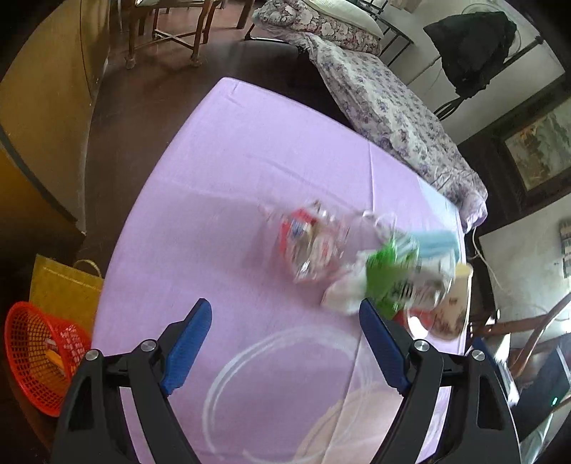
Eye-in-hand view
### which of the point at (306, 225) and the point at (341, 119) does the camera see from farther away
the point at (341, 119)

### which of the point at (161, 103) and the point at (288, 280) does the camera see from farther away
the point at (161, 103)

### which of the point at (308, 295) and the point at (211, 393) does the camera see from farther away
the point at (308, 295)

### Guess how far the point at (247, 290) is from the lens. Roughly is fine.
163 millimeters

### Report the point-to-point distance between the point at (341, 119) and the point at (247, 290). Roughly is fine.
1225 millimeters

